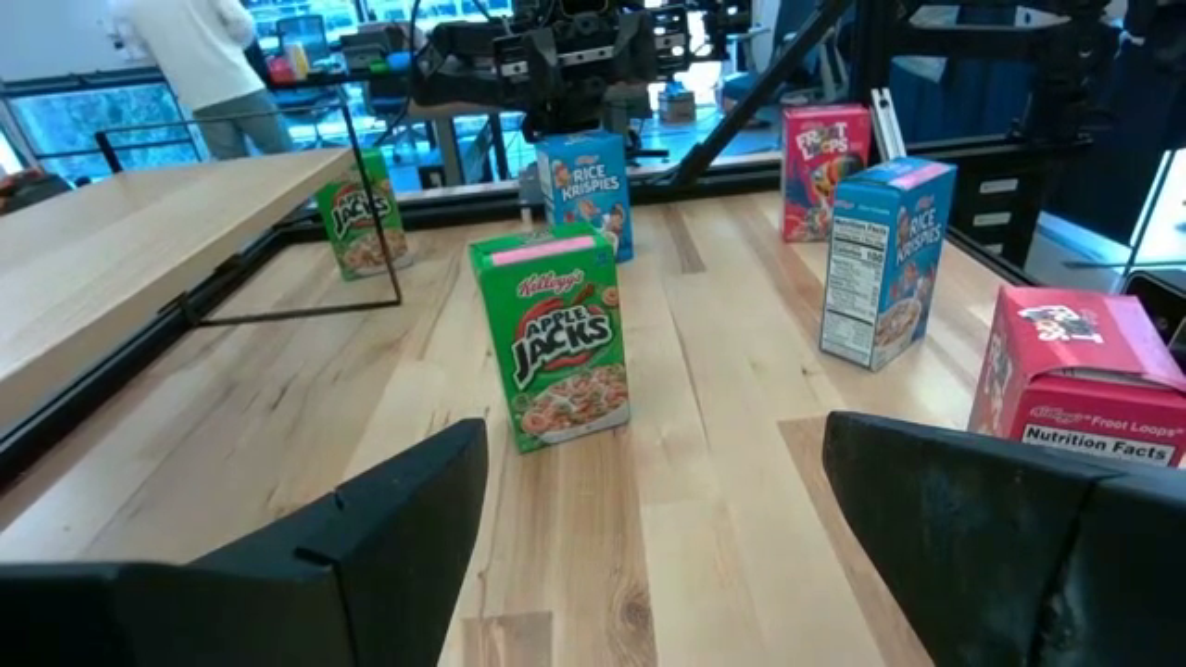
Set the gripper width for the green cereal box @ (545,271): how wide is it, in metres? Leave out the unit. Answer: 0.071
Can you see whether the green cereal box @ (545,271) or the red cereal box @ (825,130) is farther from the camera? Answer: red cereal box
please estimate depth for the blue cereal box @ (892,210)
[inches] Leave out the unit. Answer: 13.5
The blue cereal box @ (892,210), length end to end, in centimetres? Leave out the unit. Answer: 13.3
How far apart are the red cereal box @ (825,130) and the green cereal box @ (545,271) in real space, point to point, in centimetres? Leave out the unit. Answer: 36.5
